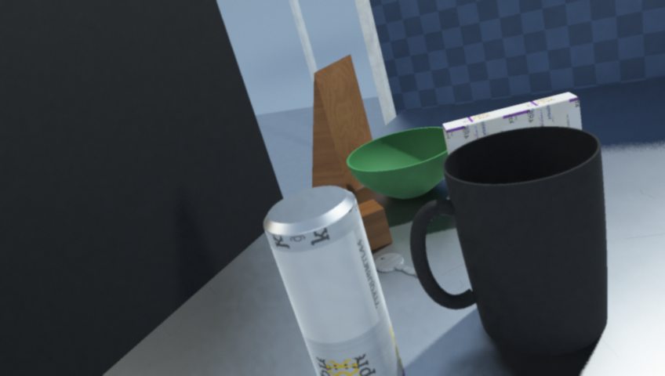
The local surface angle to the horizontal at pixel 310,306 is 90°.
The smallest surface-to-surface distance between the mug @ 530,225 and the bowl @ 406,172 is 0.161m.
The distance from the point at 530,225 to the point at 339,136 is 0.362m.
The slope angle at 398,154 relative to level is 54°.
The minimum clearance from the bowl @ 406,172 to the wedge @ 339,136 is 0.013m.
